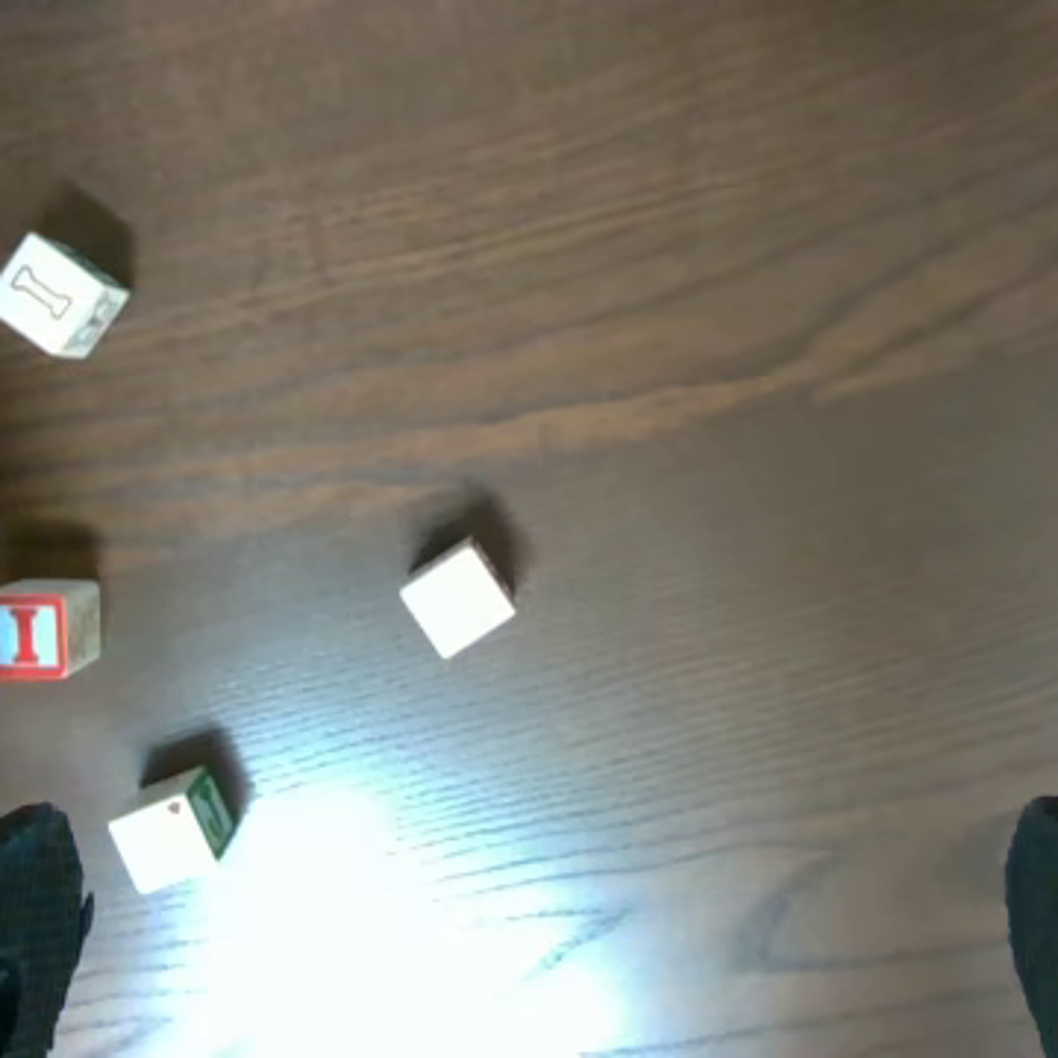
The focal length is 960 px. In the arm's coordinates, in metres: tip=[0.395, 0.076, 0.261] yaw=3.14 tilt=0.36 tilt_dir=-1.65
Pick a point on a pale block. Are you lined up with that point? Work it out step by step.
Pale block: at (456, 598)
Spot straight below the gripper: (512, 566)
Error right in the picture ~ -0.020 m
Error up in the picture ~ -0.008 m
Picture right, in the arm's axes = (cos(yaw), sin(yaw)) = (cos(3.14), sin(3.14)) = (-1.000, 0.002)
Picture up, in the arm's axes = (-sin(yaw), cos(yaw)) = (-0.002, -1.000)
Move = error right * picture right + error up * picture up = -0.020 * (-1.000, 0.002) + (-0.008) * (-0.002, -1.000) = (0.020, 0.008) m
Goal = tip + move = (0.395, 0.076) + (0.020, 0.008) = (0.415, 0.084) m
Length of the move = sqrt(0.020**2 + 0.008**2) = 0.022 m
Lined up (within 0.02 m)? 0.022 >= 0.02, so no
